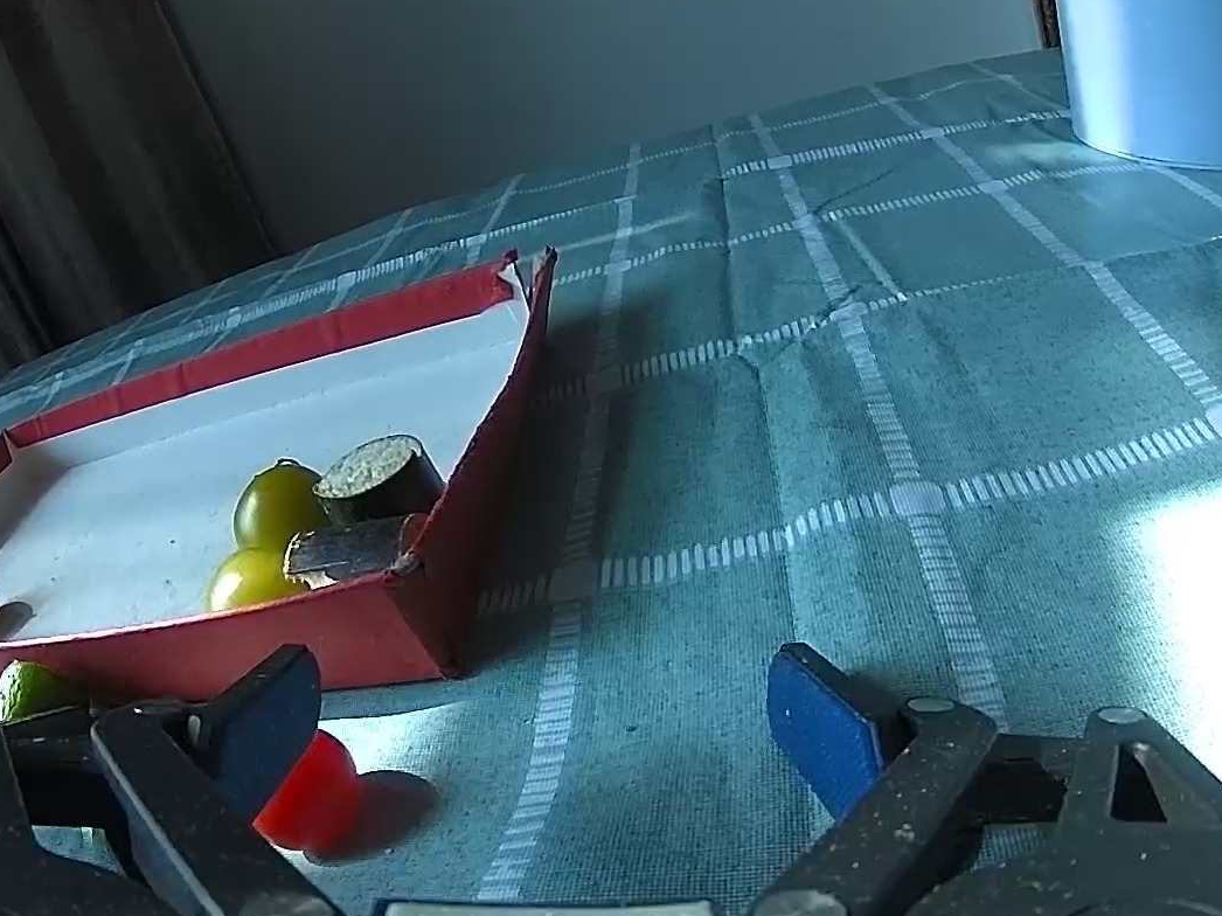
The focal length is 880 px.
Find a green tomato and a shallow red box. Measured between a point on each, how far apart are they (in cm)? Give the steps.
Green tomato: pixel (278, 506), depth ~ 24.9 cm
Shallow red box: pixel (90, 511), depth ~ 36.4 cm
Gap in the image plane ~ 13.1 cm
Depth gap = 36.4 - 24.9 = 11.5 cm
Total distance = sqrt(gap in the image plane**2 + depth gap**2) = sqrt(13.1**2 + 11.5**2) = 17.4 cm
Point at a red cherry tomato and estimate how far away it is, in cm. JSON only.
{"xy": [311, 812], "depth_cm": 16.4}
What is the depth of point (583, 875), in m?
0.140
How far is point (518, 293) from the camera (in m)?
0.348
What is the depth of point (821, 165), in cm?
42.9
